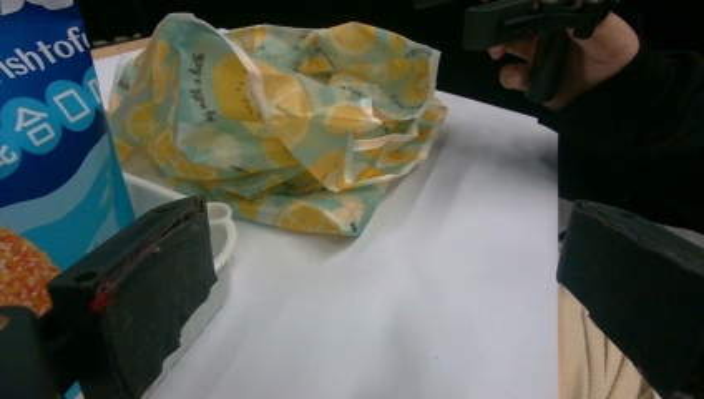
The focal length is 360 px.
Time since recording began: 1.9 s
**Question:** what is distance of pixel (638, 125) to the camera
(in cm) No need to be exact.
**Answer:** From the lens, pixel (638, 125) is about 28 cm away.

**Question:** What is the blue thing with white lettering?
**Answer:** A printed food package

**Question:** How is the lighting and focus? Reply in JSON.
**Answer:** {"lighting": "dim indoor", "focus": "slightly soft"}

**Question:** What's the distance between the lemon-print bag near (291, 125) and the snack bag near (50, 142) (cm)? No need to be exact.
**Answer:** The distance separating the lemon-print bag near (291, 125) and the snack bag near (50, 142) is roughly 10 cm.

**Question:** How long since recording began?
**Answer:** Recording began 1.9 s ago.

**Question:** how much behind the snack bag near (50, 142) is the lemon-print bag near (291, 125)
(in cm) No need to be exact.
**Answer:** Relative to the camera, the lemon-print bag near (291, 125) is deeper than the snack bag near (50, 142) by 7 cm.

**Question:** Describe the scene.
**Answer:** A crumpled, patterned wrap or bag sits on a white tabletop, with a blue printed package and a white plastic container at the left. Dark gripper jaws frame the view on both sides. At the upper right, a hand holds a black device.

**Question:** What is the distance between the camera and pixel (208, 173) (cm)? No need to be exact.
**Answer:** The photo places pixel (208, 173) at a depth of 21 cm.

